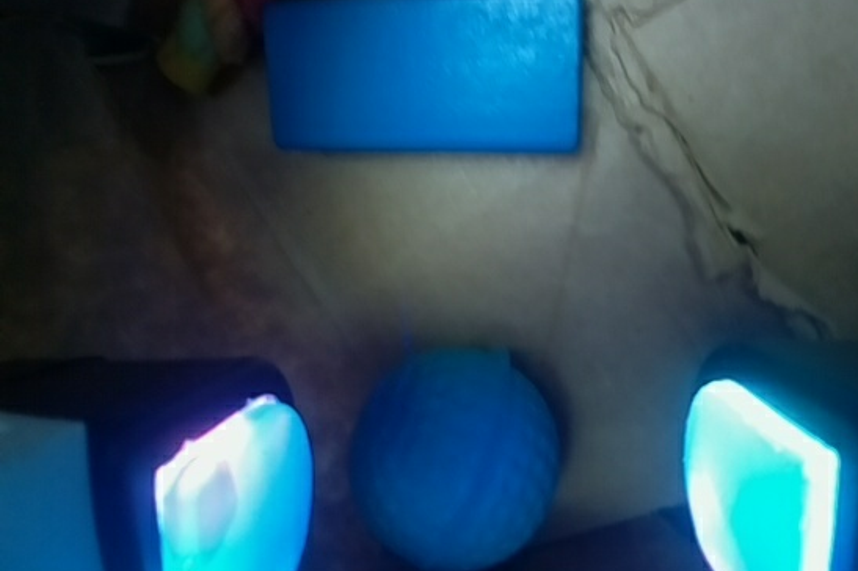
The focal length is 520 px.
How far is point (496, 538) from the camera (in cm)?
8.9
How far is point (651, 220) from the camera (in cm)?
10.7
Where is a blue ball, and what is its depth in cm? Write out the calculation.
Pixel: (455, 443)
Edges: (350, 461), (559, 461)
Span in pixels = 559 - 350 = 209 px
Real span ≈ 4.0 cm
Distance from the camera = focal length × real span / span in pixels = 520 × 4.0 / 209 = 10.0 cm
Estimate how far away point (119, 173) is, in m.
0.097
